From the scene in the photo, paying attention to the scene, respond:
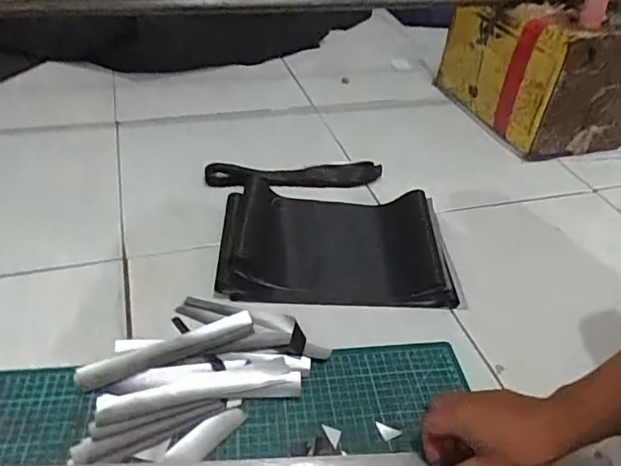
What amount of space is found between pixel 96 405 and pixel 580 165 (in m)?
0.93

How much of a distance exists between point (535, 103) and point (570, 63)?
0.09 meters

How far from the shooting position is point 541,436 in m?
0.42

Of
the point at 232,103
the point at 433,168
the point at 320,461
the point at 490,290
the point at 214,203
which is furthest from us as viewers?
the point at 232,103

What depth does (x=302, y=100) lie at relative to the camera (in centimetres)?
134.9

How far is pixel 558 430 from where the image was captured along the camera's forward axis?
0.42 m

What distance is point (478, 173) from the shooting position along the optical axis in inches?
42.41

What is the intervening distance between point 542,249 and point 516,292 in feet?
0.34

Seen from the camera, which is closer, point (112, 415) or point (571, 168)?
point (112, 415)

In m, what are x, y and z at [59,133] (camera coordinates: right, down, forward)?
(-0.473, -0.188, 0.992)

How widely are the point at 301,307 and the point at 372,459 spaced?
8.66 inches

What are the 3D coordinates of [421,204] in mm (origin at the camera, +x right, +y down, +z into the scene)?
(175, -45, 829)

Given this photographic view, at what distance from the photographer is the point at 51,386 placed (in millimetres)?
563

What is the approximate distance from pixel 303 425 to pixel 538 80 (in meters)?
0.70

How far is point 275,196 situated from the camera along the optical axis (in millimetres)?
849

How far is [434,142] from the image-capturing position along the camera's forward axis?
3.832 feet

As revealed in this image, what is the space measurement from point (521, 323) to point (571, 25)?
502 millimetres

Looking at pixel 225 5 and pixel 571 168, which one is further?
pixel 571 168

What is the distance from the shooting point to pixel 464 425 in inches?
17.98

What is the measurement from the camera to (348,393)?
0.57 m

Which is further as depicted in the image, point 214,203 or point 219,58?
point 219,58

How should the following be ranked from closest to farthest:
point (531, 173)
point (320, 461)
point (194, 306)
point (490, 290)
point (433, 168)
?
1. point (320, 461)
2. point (194, 306)
3. point (490, 290)
4. point (531, 173)
5. point (433, 168)

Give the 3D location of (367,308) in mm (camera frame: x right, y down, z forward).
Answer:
(75, 98, 683)
